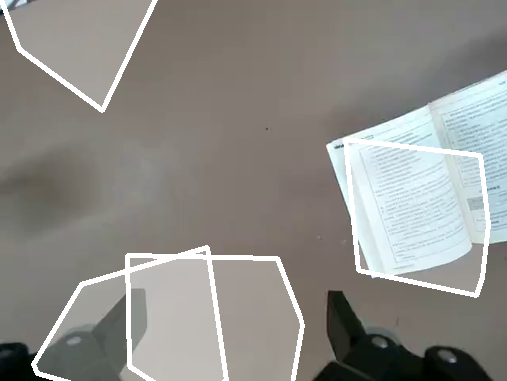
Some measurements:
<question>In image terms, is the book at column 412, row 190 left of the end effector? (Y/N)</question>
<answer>N</answer>
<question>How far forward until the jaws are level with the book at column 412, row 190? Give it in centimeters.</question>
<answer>30.8 cm</answer>
